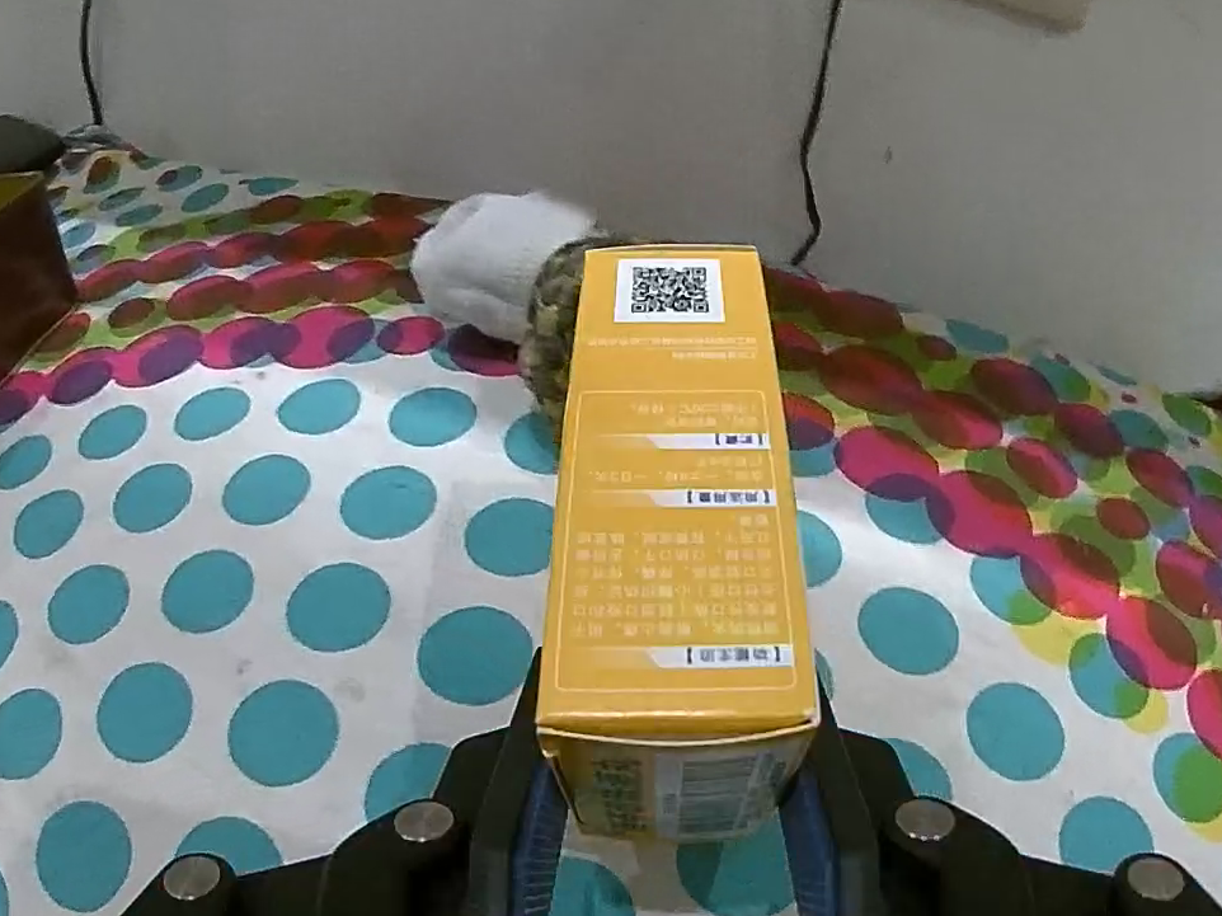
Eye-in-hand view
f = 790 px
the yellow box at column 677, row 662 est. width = 0.030 m.
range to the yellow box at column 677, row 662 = 0.085 m.
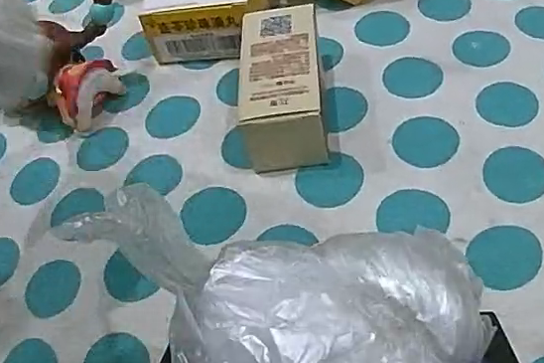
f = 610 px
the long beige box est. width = 0.029 m.
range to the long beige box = 0.206 m.
